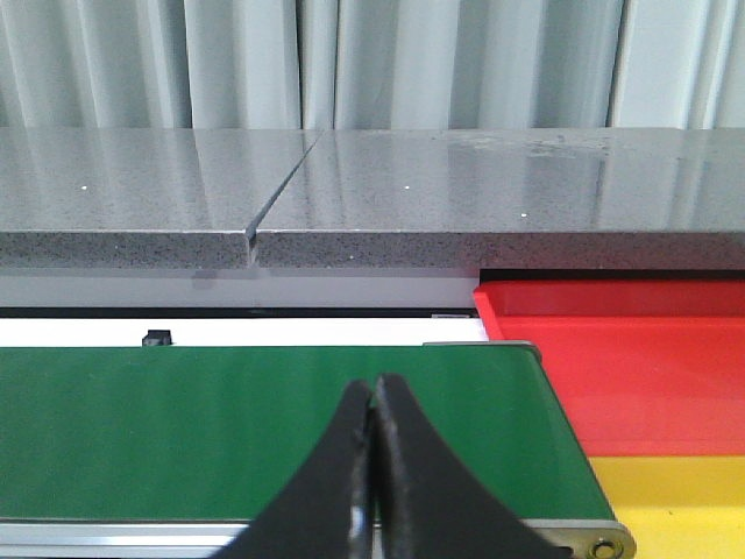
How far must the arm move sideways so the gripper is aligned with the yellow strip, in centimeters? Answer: right 18.1 centimetres
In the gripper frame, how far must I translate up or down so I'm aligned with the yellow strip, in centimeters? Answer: down 18.3 centimetres
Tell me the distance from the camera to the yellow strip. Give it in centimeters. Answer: roughly 34.3 centimetres
